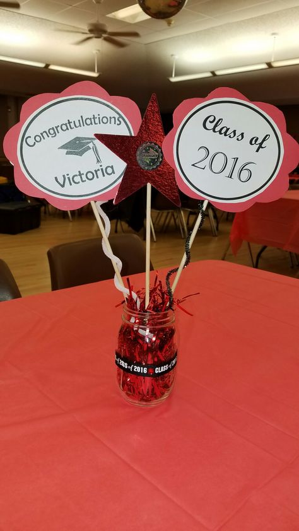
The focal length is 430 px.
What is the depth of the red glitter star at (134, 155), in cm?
73.4
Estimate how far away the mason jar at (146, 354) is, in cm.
68.1
